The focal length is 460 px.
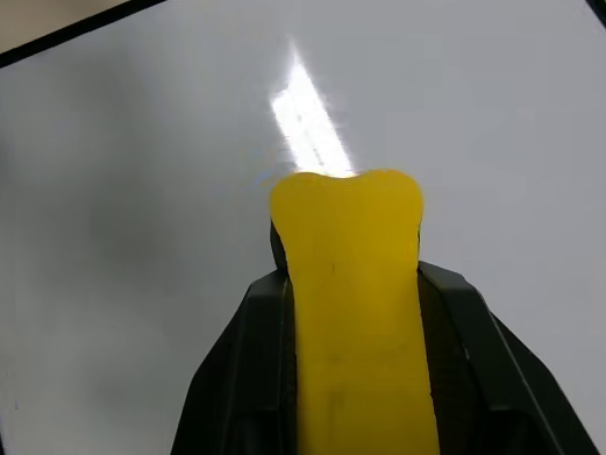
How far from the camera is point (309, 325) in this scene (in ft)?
0.275

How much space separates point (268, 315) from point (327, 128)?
0.084 meters

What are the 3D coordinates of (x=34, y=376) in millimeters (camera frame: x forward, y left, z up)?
(122, 72, -40)

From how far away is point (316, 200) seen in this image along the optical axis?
3.85 inches

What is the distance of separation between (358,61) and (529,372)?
11.6cm

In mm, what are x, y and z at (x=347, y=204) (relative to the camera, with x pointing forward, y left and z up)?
(97, -9, 5)

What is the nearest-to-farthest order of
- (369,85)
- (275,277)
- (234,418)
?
(234,418)
(275,277)
(369,85)

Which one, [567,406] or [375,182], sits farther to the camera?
[375,182]

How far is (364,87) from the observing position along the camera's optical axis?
5.87 inches

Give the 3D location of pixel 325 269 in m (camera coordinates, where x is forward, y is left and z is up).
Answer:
(0.089, -0.004, -0.008)

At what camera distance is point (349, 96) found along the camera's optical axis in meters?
0.148

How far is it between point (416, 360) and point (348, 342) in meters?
0.013

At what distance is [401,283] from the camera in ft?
0.292

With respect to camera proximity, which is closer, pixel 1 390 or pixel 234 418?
pixel 234 418

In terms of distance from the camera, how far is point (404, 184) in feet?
0.333

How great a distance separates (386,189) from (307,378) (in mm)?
44

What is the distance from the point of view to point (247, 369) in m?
0.066

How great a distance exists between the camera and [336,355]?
81 millimetres

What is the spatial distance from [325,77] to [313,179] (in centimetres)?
6.3

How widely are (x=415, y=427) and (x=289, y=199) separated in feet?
0.165

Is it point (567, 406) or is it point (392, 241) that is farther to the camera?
point (392, 241)

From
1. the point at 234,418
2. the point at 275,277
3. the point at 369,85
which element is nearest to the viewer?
the point at 234,418

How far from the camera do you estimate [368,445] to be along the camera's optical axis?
0.076 metres
